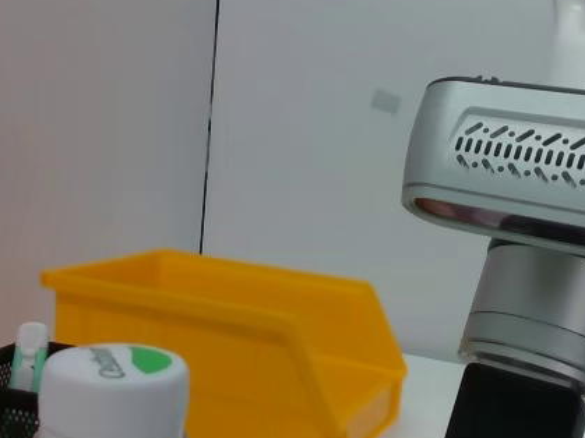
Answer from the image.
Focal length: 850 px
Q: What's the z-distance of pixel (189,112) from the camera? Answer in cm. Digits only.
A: 92.3
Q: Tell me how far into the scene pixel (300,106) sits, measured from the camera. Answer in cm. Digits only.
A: 93.4
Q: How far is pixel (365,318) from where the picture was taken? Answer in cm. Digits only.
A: 62.0
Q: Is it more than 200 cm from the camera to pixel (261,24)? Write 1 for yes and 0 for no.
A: 0
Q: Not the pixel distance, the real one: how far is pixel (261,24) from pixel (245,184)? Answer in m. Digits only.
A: 0.177
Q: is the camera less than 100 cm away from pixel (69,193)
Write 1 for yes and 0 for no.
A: 1
